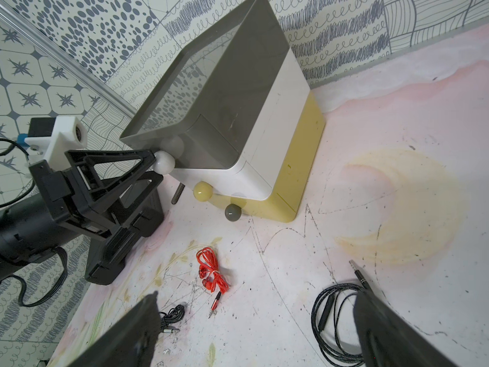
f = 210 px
1. From the camera's view, which side of the mustard-yellow tier @ [278, 208] faces away from the yellow knob @ [203, 189], right or left, so a sideways reach there won't hit the yellow knob @ [203, 189]?
right
2. In the camera's view, which direction should the gripper travel to get farther from the yellow knob @ [203, 189], right or left?
right
